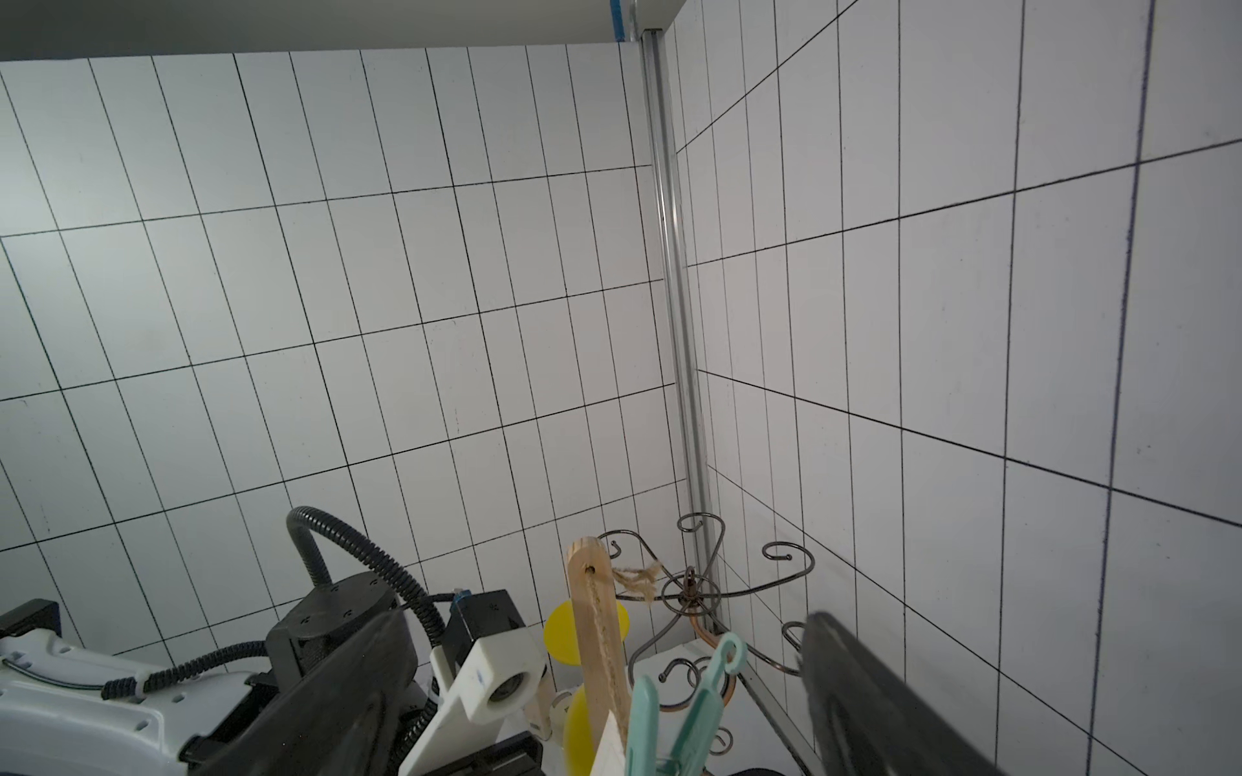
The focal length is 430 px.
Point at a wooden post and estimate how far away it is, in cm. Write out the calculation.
Position in the image: (588, 564)
Opposite edges: (584, 537), (610, 711)
Size in the image = √((610 - 584)² + (711 - 537)²) = 176 px
Real size ≈ 10.8 cm
Depth = focal length · real size / size in the image = 430 · 10.8 / 176 = 26.4 cm
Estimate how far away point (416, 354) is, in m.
0.638
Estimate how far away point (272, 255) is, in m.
0.571
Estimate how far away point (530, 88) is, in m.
0.632
